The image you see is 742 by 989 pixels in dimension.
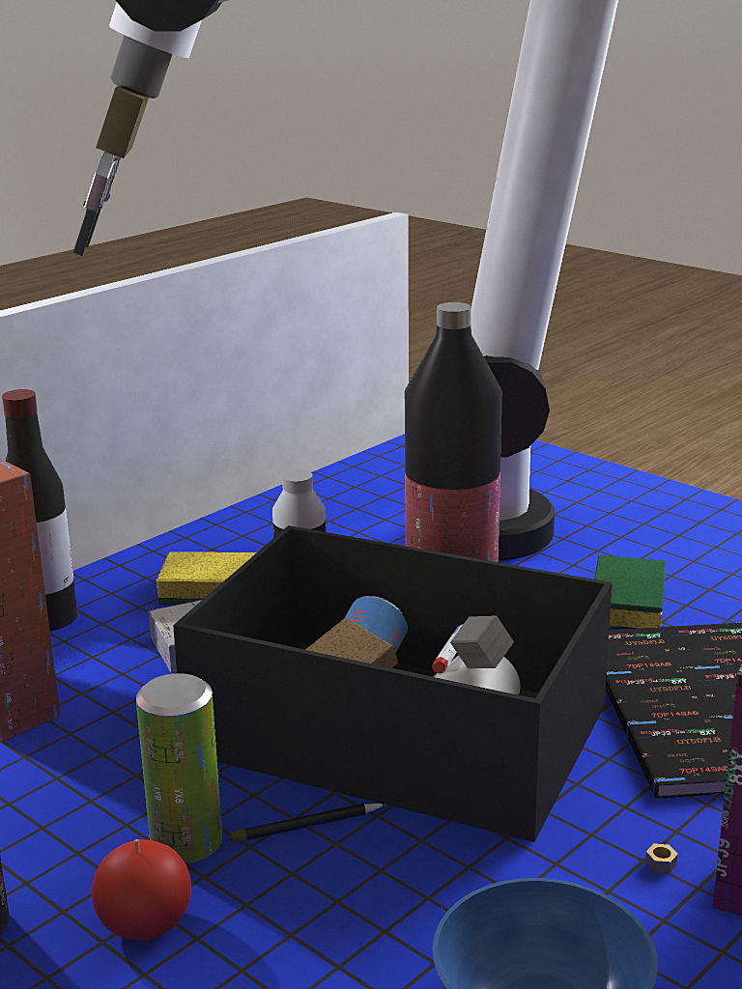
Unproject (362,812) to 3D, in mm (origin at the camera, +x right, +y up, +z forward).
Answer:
(-6, -242, 1037)

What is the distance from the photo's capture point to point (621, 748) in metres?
1.117

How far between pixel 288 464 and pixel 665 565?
571 millimetres

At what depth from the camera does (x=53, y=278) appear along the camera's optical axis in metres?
5.727

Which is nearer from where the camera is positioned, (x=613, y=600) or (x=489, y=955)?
(x=489, y=955)

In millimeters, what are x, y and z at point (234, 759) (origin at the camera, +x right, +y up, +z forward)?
(-110, -214, 1100)

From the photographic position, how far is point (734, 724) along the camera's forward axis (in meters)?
0.879

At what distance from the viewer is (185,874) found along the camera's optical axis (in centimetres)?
91.5

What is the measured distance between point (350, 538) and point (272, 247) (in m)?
0.551

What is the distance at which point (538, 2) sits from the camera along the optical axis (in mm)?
1255

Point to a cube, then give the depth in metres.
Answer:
(482,642), 1.049 metres

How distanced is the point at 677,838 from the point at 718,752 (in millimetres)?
104

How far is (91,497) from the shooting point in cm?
153.1

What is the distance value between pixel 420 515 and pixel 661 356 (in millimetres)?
3556

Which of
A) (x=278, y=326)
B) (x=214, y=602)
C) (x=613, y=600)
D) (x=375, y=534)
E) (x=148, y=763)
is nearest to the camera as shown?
(x=148, y=763)

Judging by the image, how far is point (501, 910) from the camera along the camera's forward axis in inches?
35.19

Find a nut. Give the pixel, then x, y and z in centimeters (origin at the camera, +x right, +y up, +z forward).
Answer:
(661,858), at (21.1, -26.4, 98.9)

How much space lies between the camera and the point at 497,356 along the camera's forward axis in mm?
1372

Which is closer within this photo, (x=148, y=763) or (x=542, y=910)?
(x=542, y=910)
